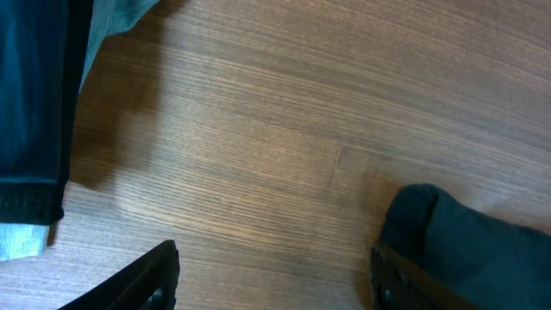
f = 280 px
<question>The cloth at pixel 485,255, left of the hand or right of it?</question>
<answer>right</answer>
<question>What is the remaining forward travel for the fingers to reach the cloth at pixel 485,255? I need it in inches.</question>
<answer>4.0 in</answer>
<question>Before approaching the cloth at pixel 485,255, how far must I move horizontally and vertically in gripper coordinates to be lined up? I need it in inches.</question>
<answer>right: 7.0 in; down: 4.2 in</answer>
